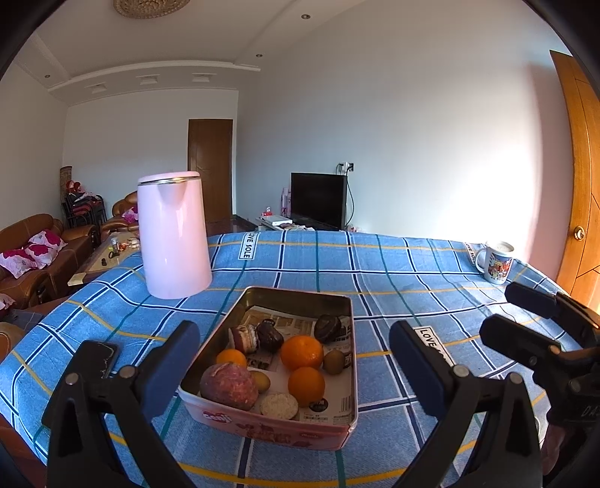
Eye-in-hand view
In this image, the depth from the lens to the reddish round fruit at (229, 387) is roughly 15 cm.
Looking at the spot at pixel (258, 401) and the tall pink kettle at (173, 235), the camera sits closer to the spot at pixel (258, 401).
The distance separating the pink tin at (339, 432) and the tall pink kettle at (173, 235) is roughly 35 cm.
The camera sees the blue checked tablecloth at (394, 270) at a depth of 48 cm.
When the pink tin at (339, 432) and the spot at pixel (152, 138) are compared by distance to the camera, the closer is the pink tin at (339, 432).
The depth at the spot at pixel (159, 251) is 34 cm.
